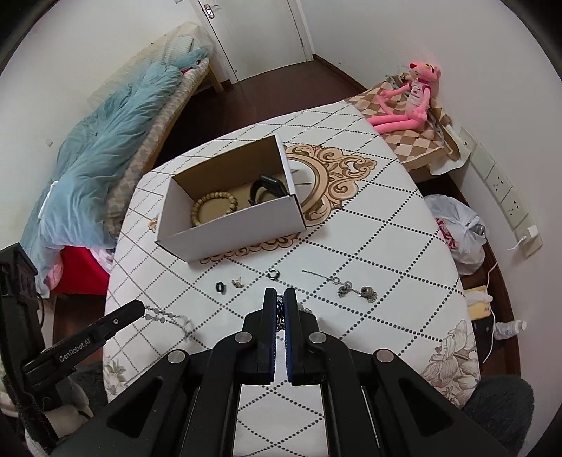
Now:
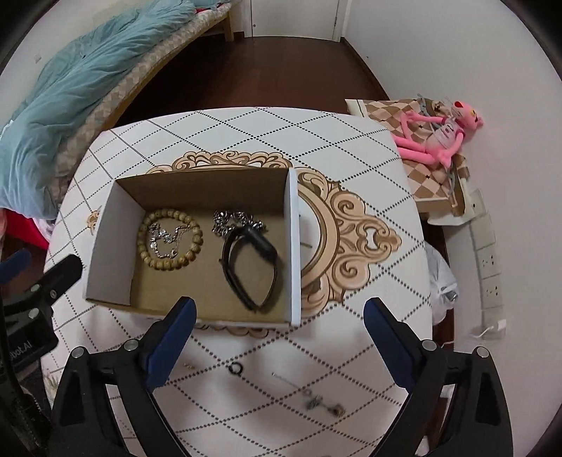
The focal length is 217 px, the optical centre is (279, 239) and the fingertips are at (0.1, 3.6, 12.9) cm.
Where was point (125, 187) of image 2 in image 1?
[179, 181]
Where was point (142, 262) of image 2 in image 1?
[196, 228]
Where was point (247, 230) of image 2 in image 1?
[262, 178]
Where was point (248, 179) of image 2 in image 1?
[255, 153]
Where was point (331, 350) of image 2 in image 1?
[345, 242]
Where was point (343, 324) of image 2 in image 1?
[348, 222]
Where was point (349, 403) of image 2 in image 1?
[376, 286]
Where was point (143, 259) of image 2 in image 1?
[197, 225]
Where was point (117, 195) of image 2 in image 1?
[174, 186]
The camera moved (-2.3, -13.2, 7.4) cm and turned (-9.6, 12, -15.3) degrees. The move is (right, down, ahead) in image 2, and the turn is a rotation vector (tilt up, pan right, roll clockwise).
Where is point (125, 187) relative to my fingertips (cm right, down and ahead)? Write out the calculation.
Match in image 1: (179, 181)
Lens distortion: significant, but it mostly cancels in the depth
With the camera's turn undone = (179, 181) rotated by (9.6, -12, 15.3) degrees = (136, 92)
Disparity in y = 92 - 187 = -95 px
Pixels from centre = 92 - 239 = -147 px
Depth = (focal length * move down - pixels from centre * move ahead) / disparity = (217 * (-13.2) - (-147) * 7.4) / (-95) = (-2864.4 - (-1087.8)) / (-95) = -1776.6 / (-95) = 18.7 cm
Right of the camera ~ -16.6 cm
Down from the camera ~ -5.6 cm
Offset = (right, down, depth) - fingertips = (-16.6, -5.6, 18.7) - (0.1, 3.6, 12.9) = (-16.7, -9.2, 5.8) cm
Between the fingers? no
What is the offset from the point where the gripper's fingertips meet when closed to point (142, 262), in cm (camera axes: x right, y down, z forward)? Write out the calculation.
Match in image 1: (196, 228)
Lens distortion: significant, but it mostly cancels in the depth
With the camera's turn undone = (196, 228) rotated by (9.6, -12, 15.3) degrees = (147, 156)
Disparity in y = 156 - 262 = -106 px
Pixels from centre = 156 - 239 = -83 px
Depth = (focal length * move down - pixels from centre * move ahead) / disparity = (217 * (-13.2) - (-83) * 7.4) / (-106) = (-2864.4 - (-614.2)) / (-106) = -2250.2 / (-106) = 21.2 cm
Right of the camera ~ -15.7 cm
Down from the camera ~ 2.6 cm
Offset = (right, down, depth) - fingertips = (-15.7, 2.6, 21.2) - (0.1, 3.6, 12.9) = (-15.8, -1.0, 8.3) cm
Between the fingers? no
